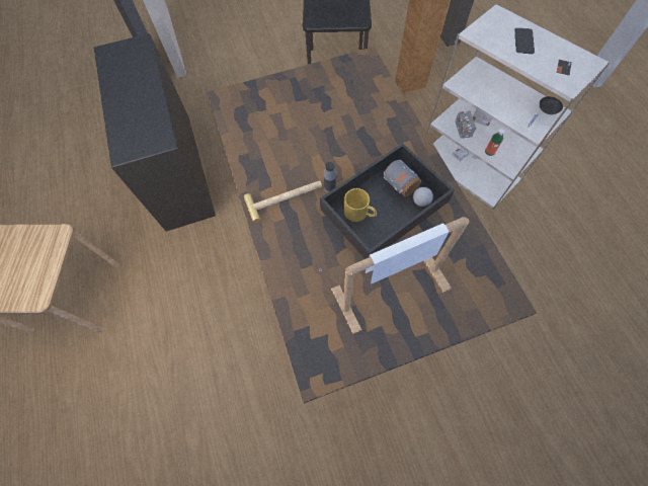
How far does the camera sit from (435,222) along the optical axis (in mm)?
1354

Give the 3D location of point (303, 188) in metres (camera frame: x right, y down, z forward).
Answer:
(-0.075, -0.195, 1.397)

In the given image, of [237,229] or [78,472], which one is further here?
[237,229]

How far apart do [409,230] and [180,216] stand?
58.43 inches

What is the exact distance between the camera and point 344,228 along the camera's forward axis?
4.215 feet

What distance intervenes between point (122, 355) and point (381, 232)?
5.206 ft

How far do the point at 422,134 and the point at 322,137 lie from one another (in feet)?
1.290

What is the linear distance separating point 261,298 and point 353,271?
4.419 feet

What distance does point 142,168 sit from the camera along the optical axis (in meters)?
1.855

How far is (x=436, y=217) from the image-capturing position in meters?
1.362

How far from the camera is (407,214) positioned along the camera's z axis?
4.485ft

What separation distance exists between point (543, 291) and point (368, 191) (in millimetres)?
1366

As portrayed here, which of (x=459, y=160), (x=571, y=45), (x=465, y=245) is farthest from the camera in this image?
(x=459, y=160)

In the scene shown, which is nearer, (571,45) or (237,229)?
(571,45)

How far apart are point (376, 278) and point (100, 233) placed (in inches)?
79.91

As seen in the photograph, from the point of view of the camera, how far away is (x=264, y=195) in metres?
1.417

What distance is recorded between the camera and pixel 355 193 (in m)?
1.346

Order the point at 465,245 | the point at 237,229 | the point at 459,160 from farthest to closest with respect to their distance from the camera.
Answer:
the point at 459,160
the point at 237,229
the point at 465,245

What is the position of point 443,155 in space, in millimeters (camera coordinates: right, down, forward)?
(786, -574, 2545)

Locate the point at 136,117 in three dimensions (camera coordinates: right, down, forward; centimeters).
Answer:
(-92.2, -61.4, 190.7)

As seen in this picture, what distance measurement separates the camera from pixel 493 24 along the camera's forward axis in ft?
5.882

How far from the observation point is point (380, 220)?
53.51 inches
